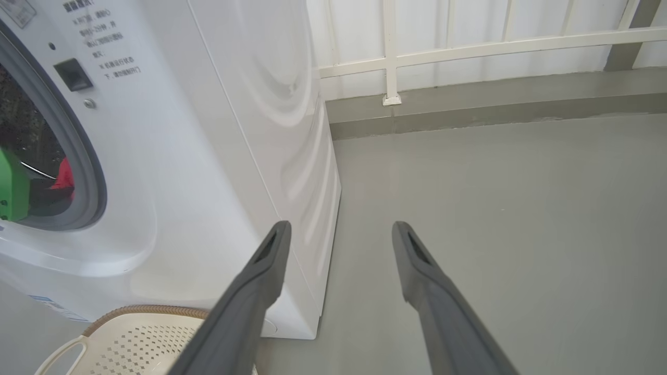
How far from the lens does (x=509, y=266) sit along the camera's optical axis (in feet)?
1.521

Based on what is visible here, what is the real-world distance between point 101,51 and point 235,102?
0.301ft

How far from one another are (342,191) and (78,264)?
551 mm

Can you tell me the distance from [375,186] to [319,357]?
1.422ft

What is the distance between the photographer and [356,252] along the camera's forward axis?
55.5cm

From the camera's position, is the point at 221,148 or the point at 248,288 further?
the point at 221,148

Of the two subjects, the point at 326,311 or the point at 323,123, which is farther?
the point at 323,123

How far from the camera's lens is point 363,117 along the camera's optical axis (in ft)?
2.965

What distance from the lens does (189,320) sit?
0.371m

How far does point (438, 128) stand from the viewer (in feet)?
2.900

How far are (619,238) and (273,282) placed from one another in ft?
2.227

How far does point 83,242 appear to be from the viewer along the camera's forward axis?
339 millimetres

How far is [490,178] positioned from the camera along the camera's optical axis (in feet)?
2.137

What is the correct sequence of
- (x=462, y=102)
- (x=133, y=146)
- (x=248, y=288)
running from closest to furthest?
(x=248, y=288) → (x=133, y=146) → (x=462, y=102)

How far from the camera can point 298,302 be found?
0.346m

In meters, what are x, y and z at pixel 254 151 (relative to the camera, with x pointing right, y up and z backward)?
(-0.076, 0.034, -0.250)

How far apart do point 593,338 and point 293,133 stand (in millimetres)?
527

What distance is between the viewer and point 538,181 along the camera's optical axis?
61.3cm

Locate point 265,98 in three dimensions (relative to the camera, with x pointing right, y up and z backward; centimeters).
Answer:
(-7.3, 9.6, -27.9)

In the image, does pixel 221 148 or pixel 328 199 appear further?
pixel 328 199

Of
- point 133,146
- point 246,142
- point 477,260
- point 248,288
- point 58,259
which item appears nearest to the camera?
point 248,288

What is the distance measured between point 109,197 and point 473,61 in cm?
111.2

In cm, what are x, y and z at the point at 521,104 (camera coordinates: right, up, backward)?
(60.3, 26.0, -80.2)
